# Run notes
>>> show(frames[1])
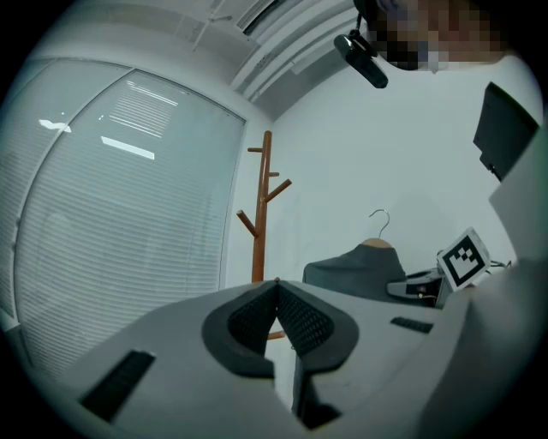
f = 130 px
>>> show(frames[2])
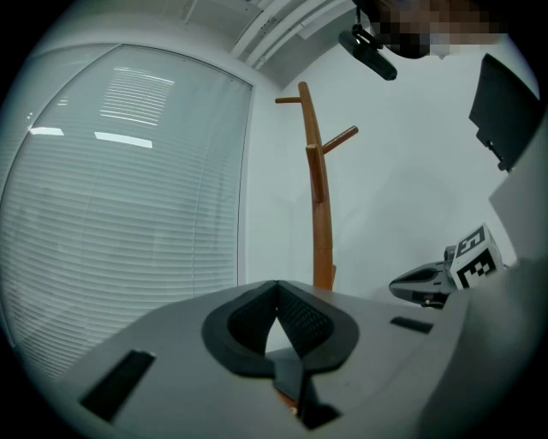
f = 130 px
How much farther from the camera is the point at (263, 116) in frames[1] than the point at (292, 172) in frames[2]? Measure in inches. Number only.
17.0
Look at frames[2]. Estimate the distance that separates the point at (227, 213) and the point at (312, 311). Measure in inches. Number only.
17.6
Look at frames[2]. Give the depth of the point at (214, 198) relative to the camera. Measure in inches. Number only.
17.1
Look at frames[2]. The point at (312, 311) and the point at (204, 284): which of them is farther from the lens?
point at (204, 284)
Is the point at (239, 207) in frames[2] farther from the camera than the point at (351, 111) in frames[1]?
No.
